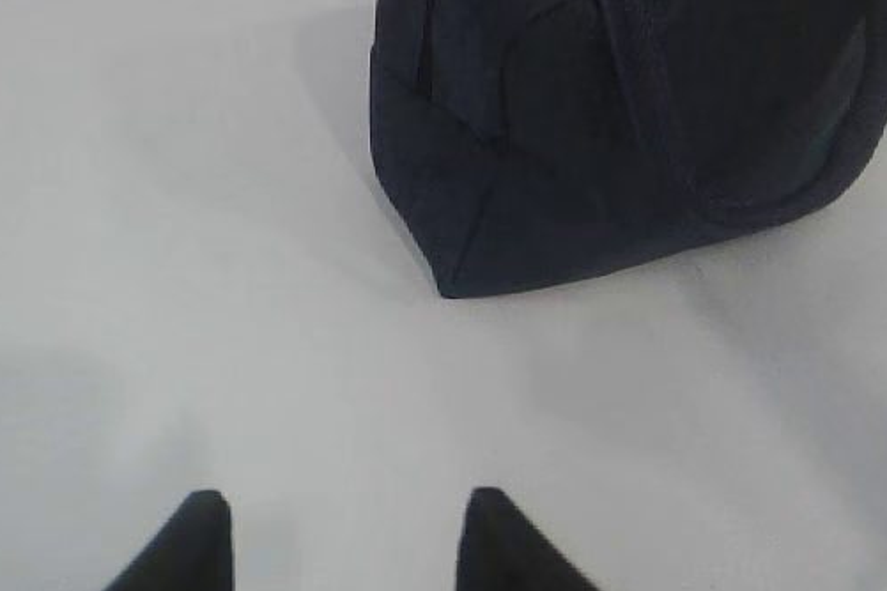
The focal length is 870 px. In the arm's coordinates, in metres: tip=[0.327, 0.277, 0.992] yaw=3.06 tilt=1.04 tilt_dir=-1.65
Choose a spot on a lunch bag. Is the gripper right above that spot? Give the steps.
Lunch bag: at (611, 92)
Spot straight below the gripper: below the image
Offset right in the image ≈ 0.101 m
Offset up in the image ≈ 0.220 m
Image right, in the arm's axes = (cos(yaw), sin(yaw)) = (cos(3.06), sin(3.06)) = (-0.997, 0.082)
Image up, in the arm's axes = (-sin(yaw), cos(yaw)) = (-0.082, -0.997)
Move = offset right × image right + offset up × image up = 0.101 × (-0.997, 0.082) + 0.220 × (-0.082, -0.997) = (-0.119, -0.211) m
New position = tip + move = (0.327, 0.277) + (-0.119, -0.211) = (0.208, 0.066) m
Length of the move = √((-0.119)² + (-0.211)²) = 0.242 m
Lined up (within 0.02 m)? 0.242 ≥ 0.02, so no
